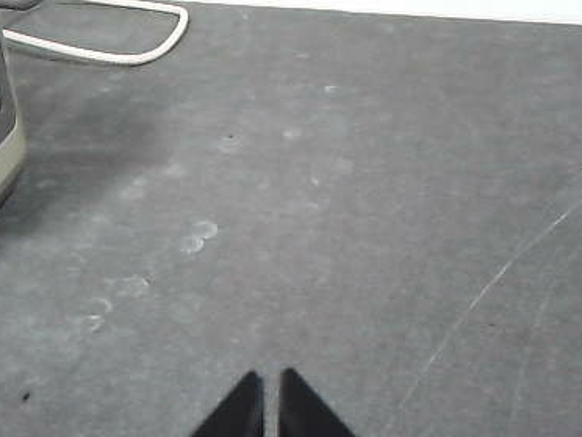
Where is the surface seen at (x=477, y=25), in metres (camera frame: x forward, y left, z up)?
(0.677, -0.177, 0.182)

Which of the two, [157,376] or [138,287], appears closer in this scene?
[157,376]

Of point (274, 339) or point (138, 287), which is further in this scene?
point (138, 287)

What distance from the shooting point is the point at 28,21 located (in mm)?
651

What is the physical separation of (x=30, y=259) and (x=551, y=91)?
1.315 feet

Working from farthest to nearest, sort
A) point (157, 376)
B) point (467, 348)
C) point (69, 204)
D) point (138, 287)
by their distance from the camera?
point (69, 204), point (138, 287), point (467, 348), point (157, 376)

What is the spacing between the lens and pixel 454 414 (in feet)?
0.897

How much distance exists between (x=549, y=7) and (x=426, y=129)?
0.281 meters

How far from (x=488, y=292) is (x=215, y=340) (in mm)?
132

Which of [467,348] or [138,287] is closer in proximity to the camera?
[467,348]

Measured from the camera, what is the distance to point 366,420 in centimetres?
27.0

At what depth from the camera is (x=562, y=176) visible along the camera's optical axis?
17.08 inches

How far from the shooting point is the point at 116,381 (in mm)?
281

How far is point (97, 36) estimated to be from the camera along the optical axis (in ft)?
2.046

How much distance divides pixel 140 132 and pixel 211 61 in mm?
136

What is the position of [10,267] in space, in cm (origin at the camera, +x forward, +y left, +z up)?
(34.1, 13.7, -2.4)

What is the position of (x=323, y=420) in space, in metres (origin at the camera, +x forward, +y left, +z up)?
(0.100, -0.005, -0.029)

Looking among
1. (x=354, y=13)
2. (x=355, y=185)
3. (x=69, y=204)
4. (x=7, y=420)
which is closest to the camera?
(x=7, y=420)

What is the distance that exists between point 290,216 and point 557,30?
0.413 metres

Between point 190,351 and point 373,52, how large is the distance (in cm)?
38.6

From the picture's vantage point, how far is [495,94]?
53.8cm

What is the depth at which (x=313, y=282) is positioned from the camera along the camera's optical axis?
0.339 meters

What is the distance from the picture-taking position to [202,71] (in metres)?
0.564
